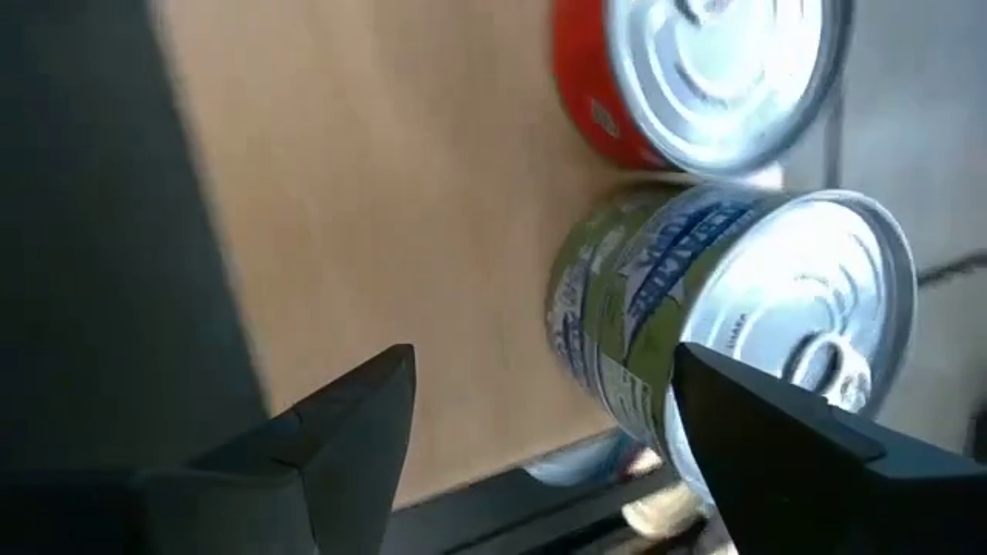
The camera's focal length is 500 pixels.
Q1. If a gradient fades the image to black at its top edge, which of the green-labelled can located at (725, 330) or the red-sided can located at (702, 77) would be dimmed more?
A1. the red-sided can

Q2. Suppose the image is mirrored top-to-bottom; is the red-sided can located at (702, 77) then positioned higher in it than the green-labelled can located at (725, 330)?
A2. no

